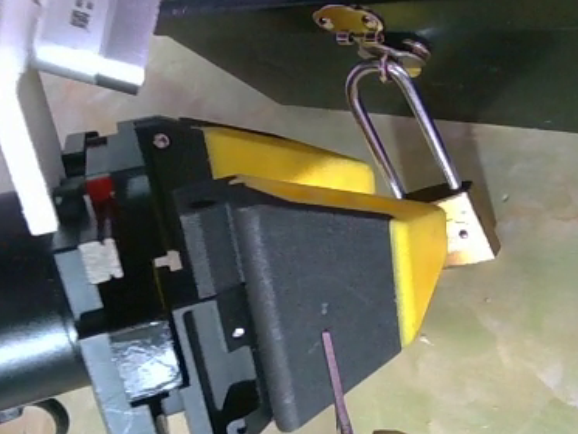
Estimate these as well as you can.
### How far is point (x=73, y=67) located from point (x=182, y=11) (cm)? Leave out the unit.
8.4

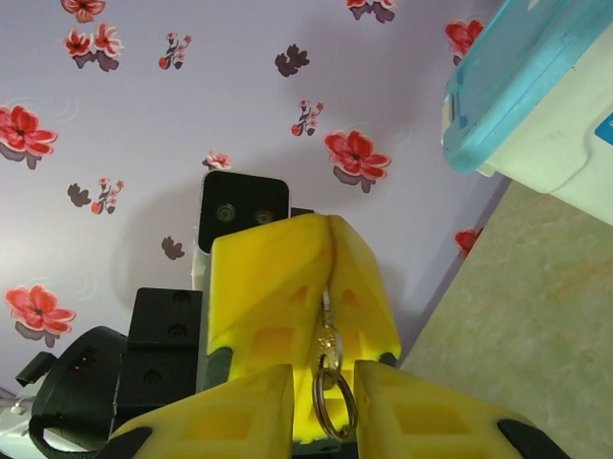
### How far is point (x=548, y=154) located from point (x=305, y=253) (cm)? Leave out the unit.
24.1

